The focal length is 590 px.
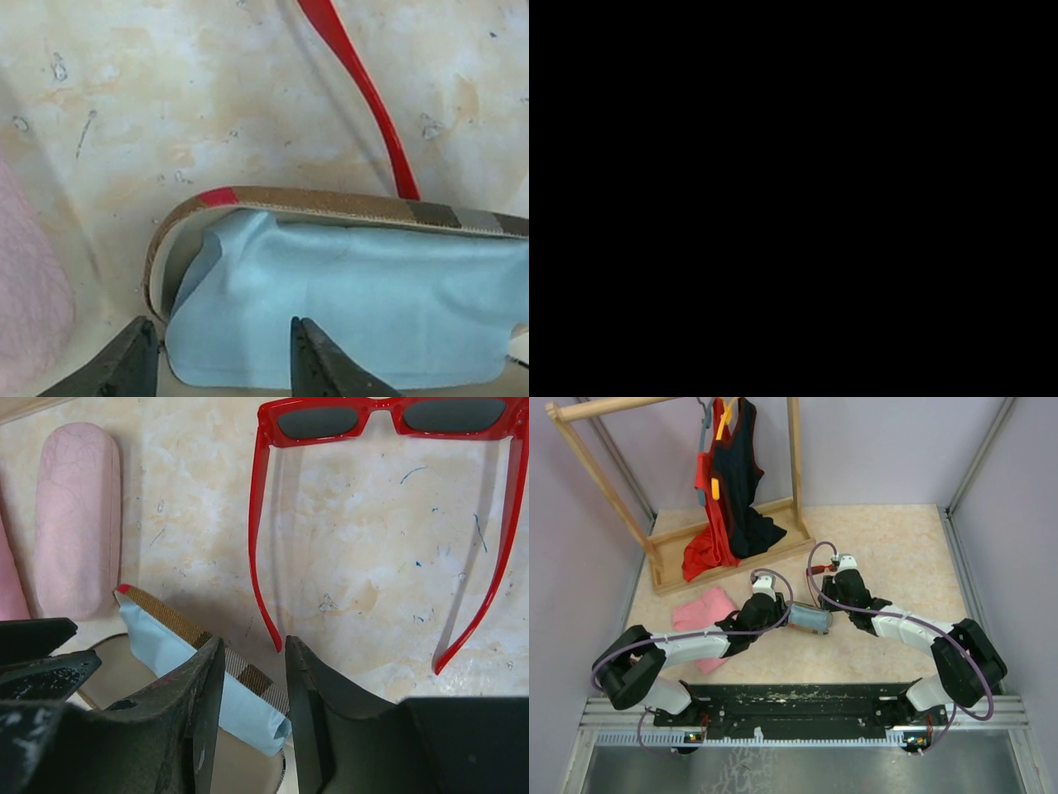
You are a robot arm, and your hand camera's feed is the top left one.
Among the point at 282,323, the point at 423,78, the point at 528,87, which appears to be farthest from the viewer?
the point at 528,87

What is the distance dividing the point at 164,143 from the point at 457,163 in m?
0.129

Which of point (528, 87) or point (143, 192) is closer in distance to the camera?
point (143, 192)

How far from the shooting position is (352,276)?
0.638 feet

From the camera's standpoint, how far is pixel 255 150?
0.755 ft

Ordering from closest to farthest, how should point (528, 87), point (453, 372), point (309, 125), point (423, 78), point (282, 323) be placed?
point (282, 323) < point (453, 372) < point (309, 125) < point (423, 78) < point (528, 87)

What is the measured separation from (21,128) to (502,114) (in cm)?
20.7

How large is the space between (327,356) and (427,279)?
0.321ft

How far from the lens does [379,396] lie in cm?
9.3

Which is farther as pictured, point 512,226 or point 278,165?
point 278,165

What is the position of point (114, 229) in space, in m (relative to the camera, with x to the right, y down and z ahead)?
(-0.053, 0.011, 0.203)

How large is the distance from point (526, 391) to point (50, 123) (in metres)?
0.203

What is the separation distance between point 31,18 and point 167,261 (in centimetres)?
10.6

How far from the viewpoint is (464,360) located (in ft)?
0.717

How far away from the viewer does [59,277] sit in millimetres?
168

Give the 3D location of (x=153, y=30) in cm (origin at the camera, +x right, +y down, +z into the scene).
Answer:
(-4.3, -6.3, 22.7)

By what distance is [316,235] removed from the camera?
17.8 cm

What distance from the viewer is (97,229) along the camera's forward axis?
20.1 centimetres

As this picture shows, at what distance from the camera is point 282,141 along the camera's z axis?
0.772ft

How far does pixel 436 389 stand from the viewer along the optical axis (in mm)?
218

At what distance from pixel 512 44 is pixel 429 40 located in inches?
1.81

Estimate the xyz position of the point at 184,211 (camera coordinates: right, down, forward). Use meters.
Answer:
(-0.023, 0.004, 0.165)

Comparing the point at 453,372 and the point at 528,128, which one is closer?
the point at 453,372
